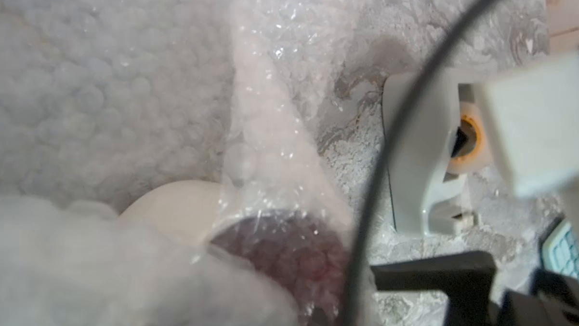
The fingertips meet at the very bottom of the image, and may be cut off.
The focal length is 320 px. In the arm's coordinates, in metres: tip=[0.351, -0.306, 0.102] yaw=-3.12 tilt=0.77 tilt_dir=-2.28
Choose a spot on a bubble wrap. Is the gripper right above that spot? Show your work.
Bubble wrap: at (42, 78)
Spot straight below the gripper: (184, 256)
Gap right in the picture: about -0.062 m
Gap up in the picture: about 0.077 m
Picture right, in the arm's axes = (cos(yaw), sin(yaw)) = (cos(-3.12), sin(-3.12)) = (-1.000, -0.022)
Picture up, in the arm's axes = (-sin(yaw), cos(yaw)) = (0.022, -1.000)
Move = gap right * picture right + gap up * picture up = -0.062 * (-1.000, -0.022) + 0.077 * (0.022, -1.000) = (0.064, -0.076) m
New position = tip + move = (0.351, -0.306) + (0.064, -0.076) = (0.415, -0.382) m
Distance to move = sqrt(0.064^2 + (-0.076)^2) = 0.099 m
Lined up (within 0.02 m)? 0.099 >= 0.02, so no
